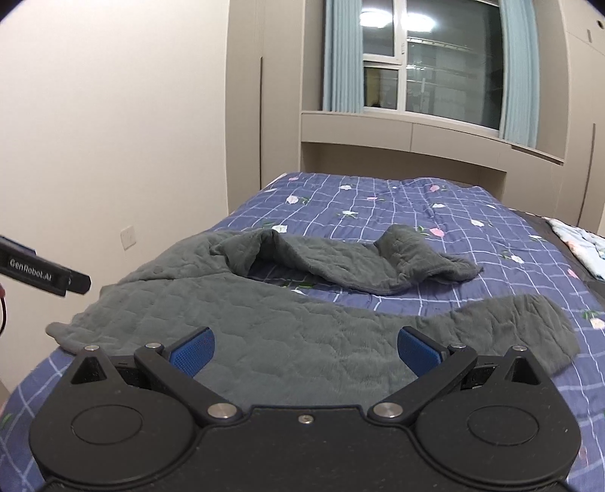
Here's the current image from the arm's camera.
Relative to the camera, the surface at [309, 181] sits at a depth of 43.8 inches.
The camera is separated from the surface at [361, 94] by 72.3 inches.
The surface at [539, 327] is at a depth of 11.4 inches.
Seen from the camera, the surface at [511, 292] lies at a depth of 16.9 inches.
